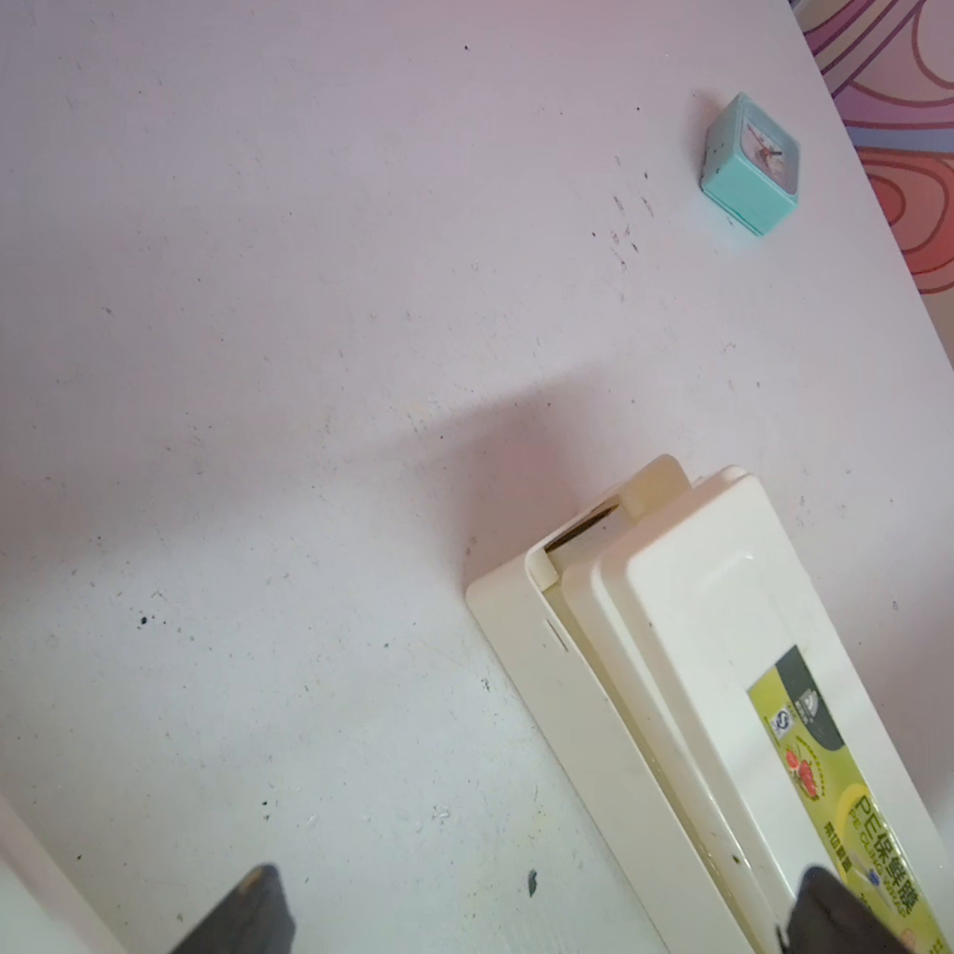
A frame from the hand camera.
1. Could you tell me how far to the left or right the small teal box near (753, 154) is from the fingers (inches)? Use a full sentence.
Centering the tool tip on the small teal box near (753, 154) calls for a sideways translation of 5.7 in right.
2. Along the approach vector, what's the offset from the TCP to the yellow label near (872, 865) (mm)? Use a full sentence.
Only counting the approach direction, the yellow label near (872, 865) is forward of the fingertip plane by 93 mm.
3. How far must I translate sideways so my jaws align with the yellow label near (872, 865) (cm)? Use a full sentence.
Lining my fingers up with the yellow label near (872, 865) takes a sideways move of 12.6 cm right.
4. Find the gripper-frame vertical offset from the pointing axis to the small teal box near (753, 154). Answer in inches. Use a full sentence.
In the gripper's own frame, the vertical correction needed to align with the small teal box near (753, 154) is 4.6 in up.
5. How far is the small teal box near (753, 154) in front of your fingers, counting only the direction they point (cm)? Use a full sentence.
Projected onto the approach axis, the distance from the fingertips to the small teal box near (753, 154) comes to 40.0 cm.
